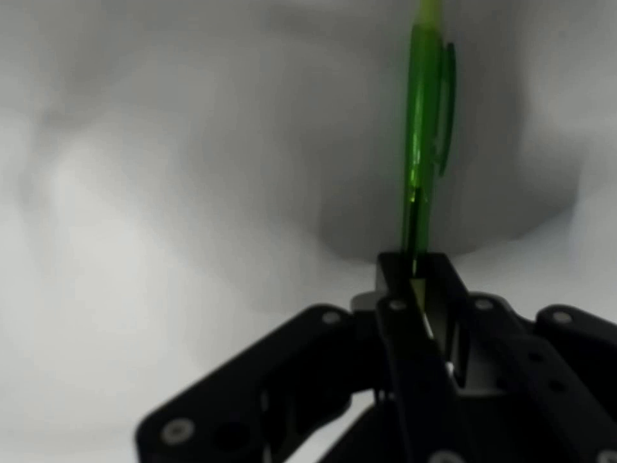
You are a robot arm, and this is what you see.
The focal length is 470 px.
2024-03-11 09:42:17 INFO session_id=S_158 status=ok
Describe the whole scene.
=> A black mechanical gripper reaches in from the bottom of the view, with a green, see-through pen at its jaws. Behind them is a plain white and grey background with soft shadows.
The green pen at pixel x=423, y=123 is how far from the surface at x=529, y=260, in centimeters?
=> 7.2
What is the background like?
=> It is a plain, white to grey surface with soft shadows.
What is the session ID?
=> The session ID is S_158.
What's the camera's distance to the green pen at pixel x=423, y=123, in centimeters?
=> 14.8
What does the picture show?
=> It shows a green pen at the jaws of a black gripper against a pale background.
